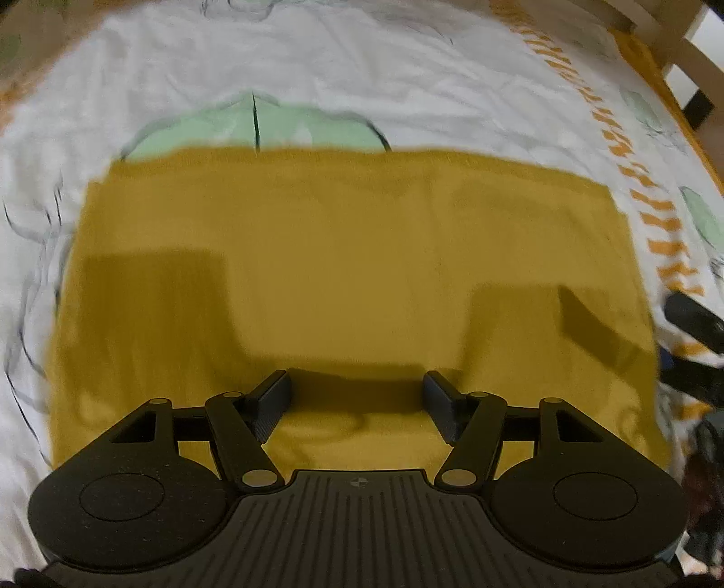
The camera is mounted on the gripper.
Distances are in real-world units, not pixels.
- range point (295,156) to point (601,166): 0.289 meters
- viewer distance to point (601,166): 0.248 meters
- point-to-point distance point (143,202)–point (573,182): 0.309 meters
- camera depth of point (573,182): 0.212 meters
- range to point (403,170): 0.195 meters
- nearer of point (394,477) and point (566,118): point (394,477)
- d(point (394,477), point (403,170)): 0.179 meters
